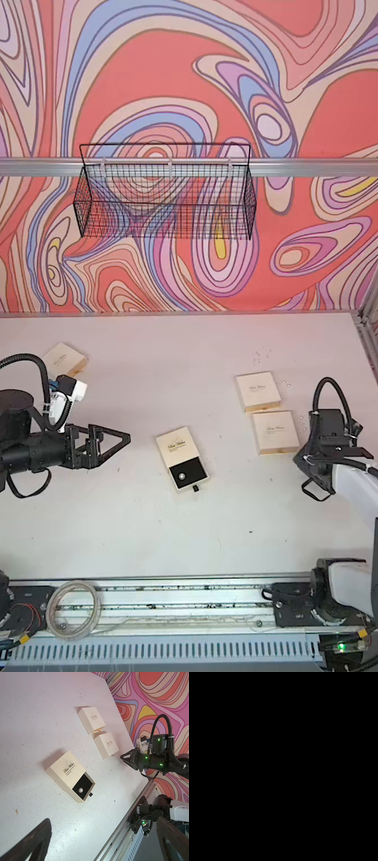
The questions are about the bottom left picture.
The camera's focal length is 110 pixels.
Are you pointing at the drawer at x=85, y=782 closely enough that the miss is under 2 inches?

Nope.

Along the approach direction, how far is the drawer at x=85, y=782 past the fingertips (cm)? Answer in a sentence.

In the gripper's forward direction, the gap from the tips to the drawer at x=85, y=782 measures 21.2 centimetres.

